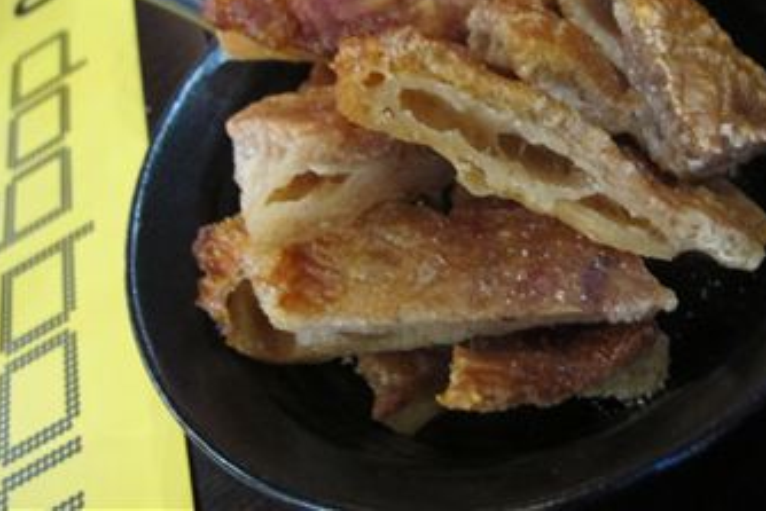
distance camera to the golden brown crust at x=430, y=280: 31.1cm.
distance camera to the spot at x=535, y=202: 31.3cm.
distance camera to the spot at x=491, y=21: 32.9cm.
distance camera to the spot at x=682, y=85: 31.6cm.
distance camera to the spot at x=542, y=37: 32.2cm.
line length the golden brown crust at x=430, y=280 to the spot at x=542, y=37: 4.8cm.
